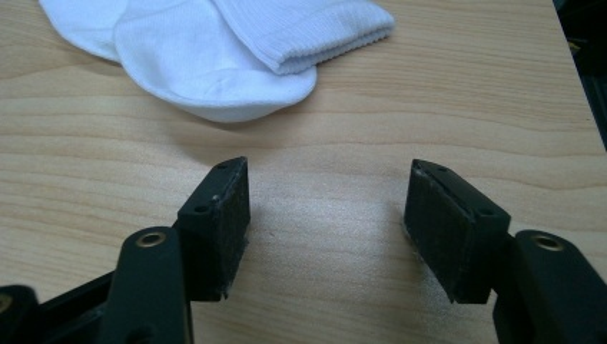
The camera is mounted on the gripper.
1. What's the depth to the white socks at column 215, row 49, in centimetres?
13.7 cm
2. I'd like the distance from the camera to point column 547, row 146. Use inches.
4.8 in
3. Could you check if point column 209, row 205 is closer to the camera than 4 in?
yep
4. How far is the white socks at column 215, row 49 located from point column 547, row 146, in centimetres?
14.3 cm
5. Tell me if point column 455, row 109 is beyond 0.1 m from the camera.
yep
